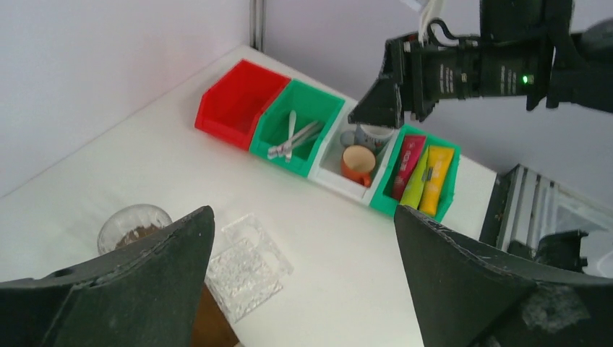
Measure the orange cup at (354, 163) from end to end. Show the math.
Physical span ~ 6.0 cm
Opposite edges: (341, 161), (374, 168)
Apparent span = sqrt((374 - 341)**2 + (168 - 161)**2) = 34 px
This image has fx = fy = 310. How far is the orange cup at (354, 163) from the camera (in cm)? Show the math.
Distance = focal length * physical span / apparent span = 310 * 6.0 / 34 = 54.7 cm
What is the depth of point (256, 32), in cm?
82.9
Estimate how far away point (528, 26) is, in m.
0.26
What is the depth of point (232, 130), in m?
0.58
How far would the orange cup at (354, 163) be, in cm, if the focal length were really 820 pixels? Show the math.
Distance = focal length * physical span / apparent span = 820 * 6.0 / 34 = 144.7 cm
